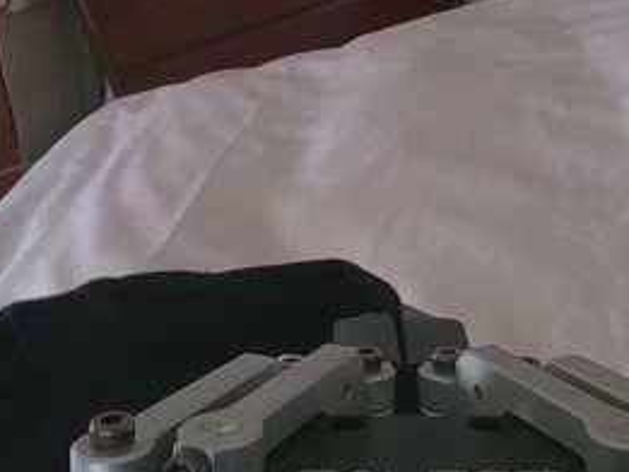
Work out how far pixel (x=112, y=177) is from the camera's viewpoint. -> 105.1cm, roughly.
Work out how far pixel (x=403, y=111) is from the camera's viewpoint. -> 90.5cm, roughly.
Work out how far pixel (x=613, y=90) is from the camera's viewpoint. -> 77.6cm, roughly.
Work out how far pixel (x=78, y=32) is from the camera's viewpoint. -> 313.4cm, roughly.
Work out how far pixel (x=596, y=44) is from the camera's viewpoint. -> 91.4cm, roughly.
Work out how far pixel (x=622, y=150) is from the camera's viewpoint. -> 66.2cm, roughly.
